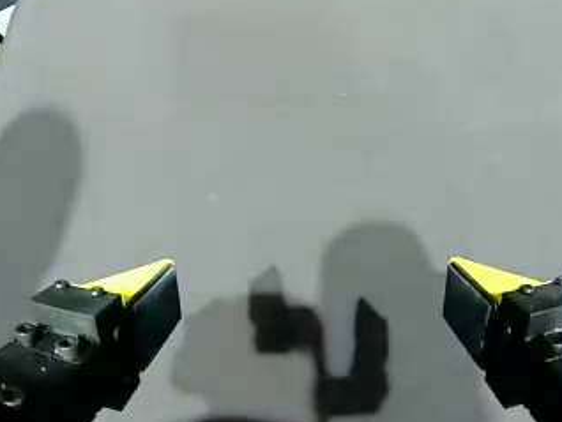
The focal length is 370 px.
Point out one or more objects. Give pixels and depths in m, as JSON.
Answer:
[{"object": "table", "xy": [313, 281], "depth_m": 0.241}]

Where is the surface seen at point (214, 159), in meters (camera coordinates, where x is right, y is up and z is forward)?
(-0.048, 0.036, 0.266)

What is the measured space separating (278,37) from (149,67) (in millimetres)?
114

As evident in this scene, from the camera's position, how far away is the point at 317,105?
0.269 metres

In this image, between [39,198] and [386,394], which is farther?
[39,198]

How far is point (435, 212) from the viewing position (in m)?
0.244

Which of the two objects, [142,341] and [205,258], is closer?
[142,341]

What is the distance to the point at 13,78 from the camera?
1.001ft

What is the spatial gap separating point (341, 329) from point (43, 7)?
1.471 ft

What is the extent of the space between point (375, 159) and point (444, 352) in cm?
14.4

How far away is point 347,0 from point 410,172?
16.8 centimetres

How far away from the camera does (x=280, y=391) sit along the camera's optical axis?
0.742 ft

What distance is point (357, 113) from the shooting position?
10.45 inches

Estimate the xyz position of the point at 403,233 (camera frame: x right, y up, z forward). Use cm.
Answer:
(8.1, -1.7, 24.3)

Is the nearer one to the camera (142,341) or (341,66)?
(142,341)

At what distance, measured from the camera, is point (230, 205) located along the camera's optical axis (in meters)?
0.258

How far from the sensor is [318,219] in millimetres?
250

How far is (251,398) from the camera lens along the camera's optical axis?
0.742ft
